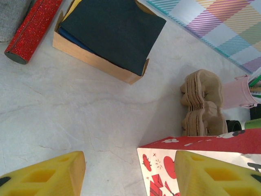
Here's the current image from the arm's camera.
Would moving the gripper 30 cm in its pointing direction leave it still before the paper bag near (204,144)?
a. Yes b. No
b
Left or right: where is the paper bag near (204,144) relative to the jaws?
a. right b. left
a
